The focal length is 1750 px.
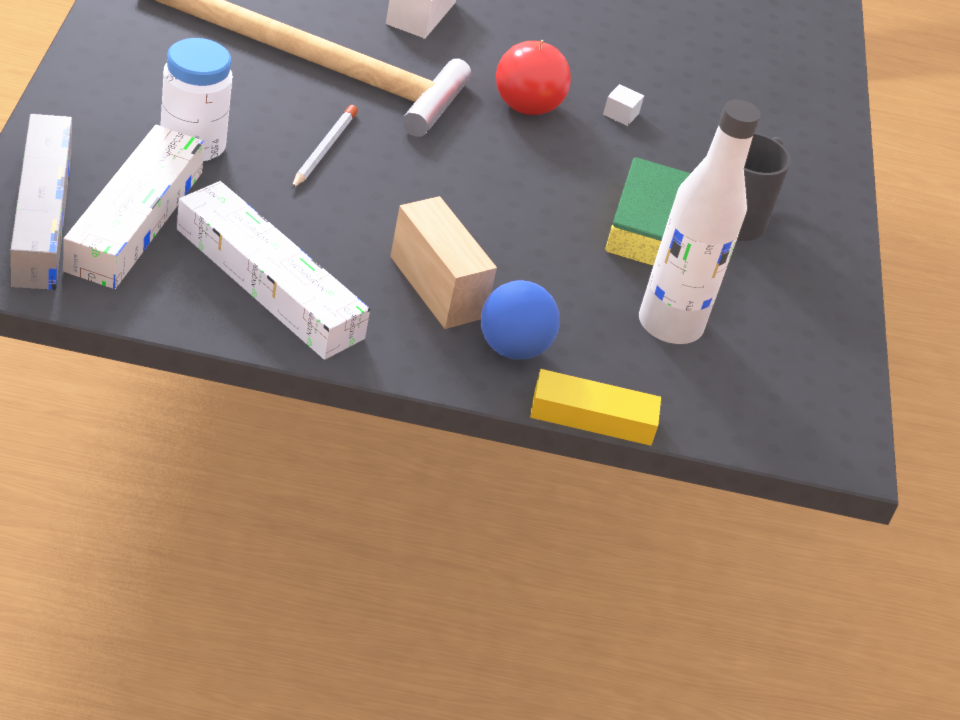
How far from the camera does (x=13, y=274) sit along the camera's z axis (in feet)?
4.711

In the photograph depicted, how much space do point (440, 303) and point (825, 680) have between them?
0.869 metres

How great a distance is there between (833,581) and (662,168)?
775 millimetres

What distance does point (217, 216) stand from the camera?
1.500 metres

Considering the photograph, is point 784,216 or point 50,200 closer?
point 50,200

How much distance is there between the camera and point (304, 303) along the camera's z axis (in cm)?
144.0

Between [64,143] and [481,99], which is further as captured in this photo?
[481,99]

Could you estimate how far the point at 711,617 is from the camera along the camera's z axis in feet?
7.025

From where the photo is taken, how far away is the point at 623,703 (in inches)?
79.72

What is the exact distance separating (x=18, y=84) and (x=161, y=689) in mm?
1130

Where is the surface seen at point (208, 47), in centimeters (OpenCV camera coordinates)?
(-24.3, -27.9, 156.3)

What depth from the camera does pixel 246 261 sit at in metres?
1.472

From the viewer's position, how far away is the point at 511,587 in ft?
6.958

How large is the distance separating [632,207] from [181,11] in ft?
1.705

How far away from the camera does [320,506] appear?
216.1 cm

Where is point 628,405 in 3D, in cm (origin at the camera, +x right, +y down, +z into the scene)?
(12.2, 3.7, 143.8)

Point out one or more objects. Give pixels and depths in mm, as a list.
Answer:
- sponge (644, 210): 1610 mm
- ball (520, 320): 1442 mm

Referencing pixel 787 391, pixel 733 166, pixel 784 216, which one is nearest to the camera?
pixel 733 166
